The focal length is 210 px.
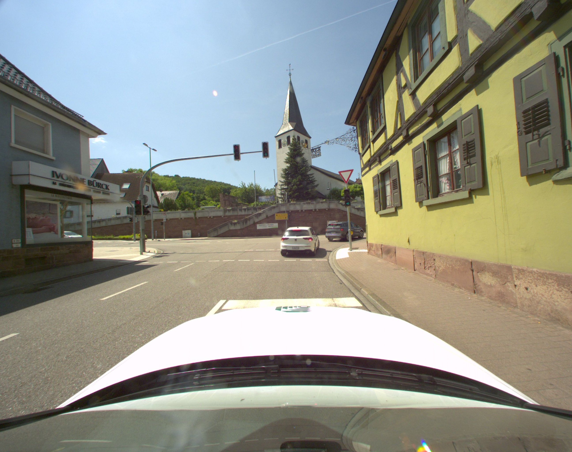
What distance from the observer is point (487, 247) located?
3.64 metres

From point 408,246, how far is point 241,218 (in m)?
34.2

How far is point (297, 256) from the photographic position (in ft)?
34.8

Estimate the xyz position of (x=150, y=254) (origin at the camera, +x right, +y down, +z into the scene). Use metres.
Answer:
(-8.70, 1.83, 13.32)

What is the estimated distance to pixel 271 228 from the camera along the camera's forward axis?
3520cm

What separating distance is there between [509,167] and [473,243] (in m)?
1.38

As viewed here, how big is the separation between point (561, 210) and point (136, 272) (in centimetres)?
1059

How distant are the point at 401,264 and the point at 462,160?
11.6ft

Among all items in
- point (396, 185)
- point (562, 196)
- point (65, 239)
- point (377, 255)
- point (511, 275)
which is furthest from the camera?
point (65, 239)

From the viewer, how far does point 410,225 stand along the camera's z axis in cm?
607

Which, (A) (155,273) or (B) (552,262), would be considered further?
(A) (155,273)

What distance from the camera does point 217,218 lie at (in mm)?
38203

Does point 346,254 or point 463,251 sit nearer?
point 463,251

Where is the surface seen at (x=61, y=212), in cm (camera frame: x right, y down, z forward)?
(-1029, -53, 965)

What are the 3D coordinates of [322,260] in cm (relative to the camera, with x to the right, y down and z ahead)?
(137, 152, 914)

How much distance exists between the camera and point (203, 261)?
983 cm

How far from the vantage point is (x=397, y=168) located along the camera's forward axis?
6.53 meters

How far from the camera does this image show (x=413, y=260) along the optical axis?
5.90 metres

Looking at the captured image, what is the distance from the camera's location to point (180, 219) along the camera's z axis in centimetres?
3783

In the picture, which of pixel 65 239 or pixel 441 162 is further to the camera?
pixel 65 239

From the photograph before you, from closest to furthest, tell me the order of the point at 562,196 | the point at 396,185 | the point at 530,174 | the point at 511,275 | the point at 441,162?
the point at 562,196, the point at 530,174, the point at 511,275, the point at 441,162, the point at 396,185

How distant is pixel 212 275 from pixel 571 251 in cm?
729

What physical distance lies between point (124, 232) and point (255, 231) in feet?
76.4
